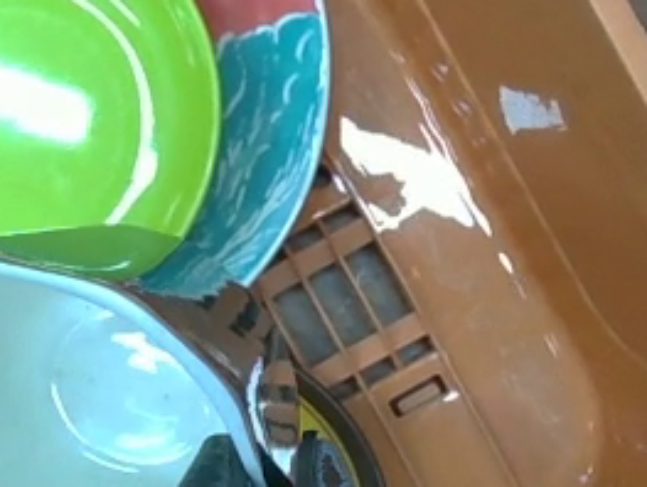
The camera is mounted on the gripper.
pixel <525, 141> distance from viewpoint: 30.9 cm
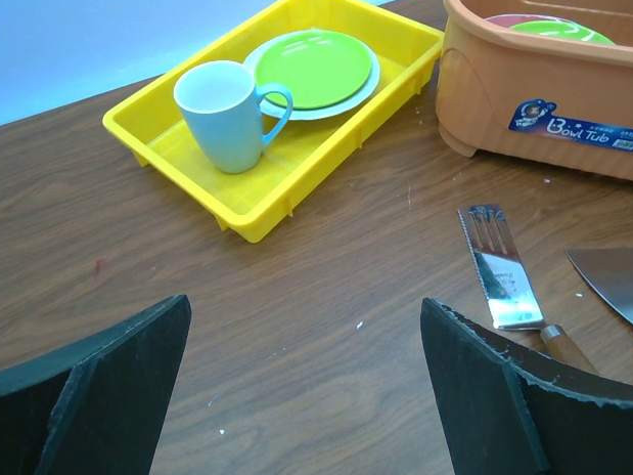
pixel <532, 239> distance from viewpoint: 40.7 cm
